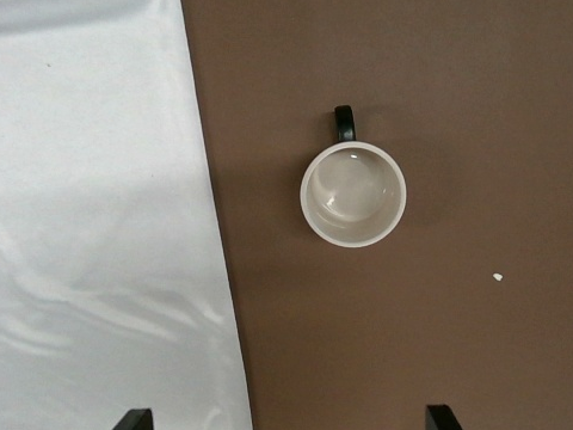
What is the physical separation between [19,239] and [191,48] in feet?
0.957

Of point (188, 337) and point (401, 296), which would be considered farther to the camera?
point (188, 337)

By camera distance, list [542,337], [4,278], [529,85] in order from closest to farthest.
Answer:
1. [529,85]
2. [542,337]
3. [4,278]

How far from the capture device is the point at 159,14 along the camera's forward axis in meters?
0.481

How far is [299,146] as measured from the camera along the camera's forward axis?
0.493 m

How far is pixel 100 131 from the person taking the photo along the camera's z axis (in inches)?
20.12

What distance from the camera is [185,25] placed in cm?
48.1

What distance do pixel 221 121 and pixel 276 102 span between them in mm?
61

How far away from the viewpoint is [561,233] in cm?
47.9

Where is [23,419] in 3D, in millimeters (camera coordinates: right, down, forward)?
(-335, 262, 595)

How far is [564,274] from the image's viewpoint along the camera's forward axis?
48.7 centimetres

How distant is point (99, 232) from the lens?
1.751 ft

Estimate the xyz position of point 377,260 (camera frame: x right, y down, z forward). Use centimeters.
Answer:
(10.2, 5.1, 50.8)

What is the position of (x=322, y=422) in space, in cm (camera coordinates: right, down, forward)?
(4.5, 25.7, 55.4)

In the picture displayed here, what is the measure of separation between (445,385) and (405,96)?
0.337 meters

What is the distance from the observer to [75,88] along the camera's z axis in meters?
0.505

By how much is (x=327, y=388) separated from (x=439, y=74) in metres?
0.376

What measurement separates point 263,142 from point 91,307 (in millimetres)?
282

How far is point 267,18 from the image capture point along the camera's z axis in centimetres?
47.1

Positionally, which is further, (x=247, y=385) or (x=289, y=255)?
(x=247, y=385)

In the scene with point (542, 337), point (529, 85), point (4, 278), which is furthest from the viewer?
point (4, 278)

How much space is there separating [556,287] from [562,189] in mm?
111

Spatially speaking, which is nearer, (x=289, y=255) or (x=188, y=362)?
(x=289, y=255)
